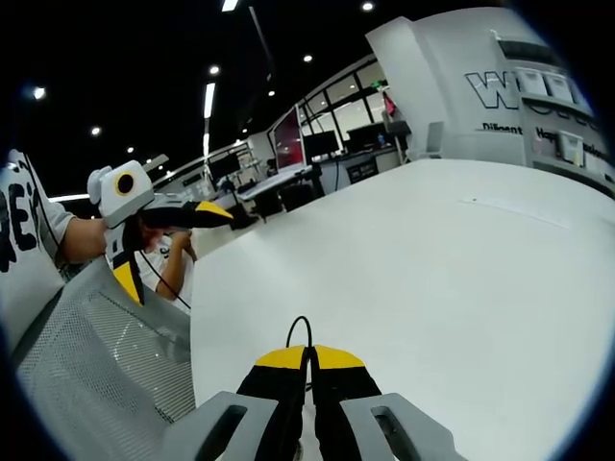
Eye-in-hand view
Which one's nearer, the surface at (214,168) or the surface at (376,359)? surface at (376,359)
Which one is farther, camera-wise: the surface at (405,143) or the surface at (363,219)? surface at (405,143)
What distance separates the surface at (414,129) from the camera in cm? 189
What's the front-to-back distance from the surface at (473,217) to the surface at (258,143), relative to the camera in cm? 438
How far is the surface at (376,359) from the surface at (473,217) in cm? 32
Tell me how far it is between the surface at (414,129) and the surface at (214,168). (in cm) 313
